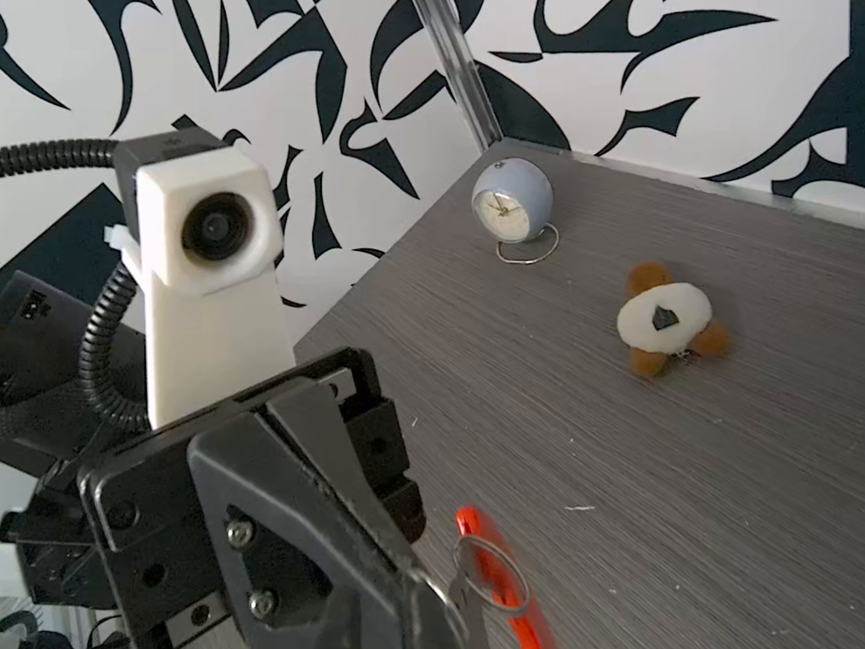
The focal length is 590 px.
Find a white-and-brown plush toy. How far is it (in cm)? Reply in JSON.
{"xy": [664, 324], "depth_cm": 49.8}
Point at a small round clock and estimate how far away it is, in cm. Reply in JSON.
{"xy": [512, 189], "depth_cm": 63.4}
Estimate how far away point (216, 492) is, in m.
0.161
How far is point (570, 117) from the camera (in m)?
0.769
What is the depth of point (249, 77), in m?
0.727
